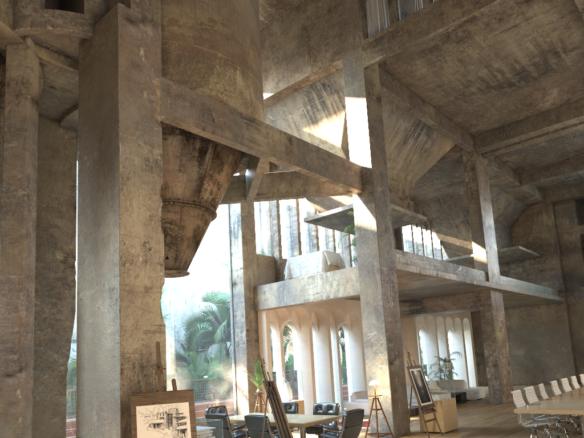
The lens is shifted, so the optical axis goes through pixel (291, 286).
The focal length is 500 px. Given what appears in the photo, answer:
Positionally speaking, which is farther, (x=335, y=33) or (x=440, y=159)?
(x=440, y=159)

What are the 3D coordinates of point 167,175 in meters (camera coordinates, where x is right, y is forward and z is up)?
(-2.30, 9.23, 2.05)

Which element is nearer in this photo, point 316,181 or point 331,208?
point 316,181

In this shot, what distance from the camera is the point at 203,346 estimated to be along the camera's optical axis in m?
56.0

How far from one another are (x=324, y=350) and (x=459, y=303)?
17.0ft

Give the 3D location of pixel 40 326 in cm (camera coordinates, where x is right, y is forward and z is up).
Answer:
(-434, 864, -68)

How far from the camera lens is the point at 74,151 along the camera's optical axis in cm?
947

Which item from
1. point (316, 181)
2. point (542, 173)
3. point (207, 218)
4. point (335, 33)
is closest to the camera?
point (207, 218)

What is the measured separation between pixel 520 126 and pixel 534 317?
11260 millimetres

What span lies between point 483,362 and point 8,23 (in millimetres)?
24982

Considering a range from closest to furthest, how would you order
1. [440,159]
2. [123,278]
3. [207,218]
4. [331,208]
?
[123,278] < [207,218] < [331,208] < [440,159]

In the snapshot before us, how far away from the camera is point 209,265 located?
58680 mm

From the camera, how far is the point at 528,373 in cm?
2464

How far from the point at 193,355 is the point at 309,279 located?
40.0 metres

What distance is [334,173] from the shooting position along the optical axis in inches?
440

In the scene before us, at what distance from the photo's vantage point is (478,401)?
59.1 ft

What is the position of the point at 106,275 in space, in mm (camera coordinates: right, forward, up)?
(-2263, 6129, 142)

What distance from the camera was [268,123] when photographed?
15.3 metres

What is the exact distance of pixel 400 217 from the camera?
16042 mm

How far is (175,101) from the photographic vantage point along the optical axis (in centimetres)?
806

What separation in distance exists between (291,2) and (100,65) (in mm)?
9050

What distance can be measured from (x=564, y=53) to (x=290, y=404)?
37.7 feet

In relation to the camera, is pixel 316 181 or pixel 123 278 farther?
pixel 316 181
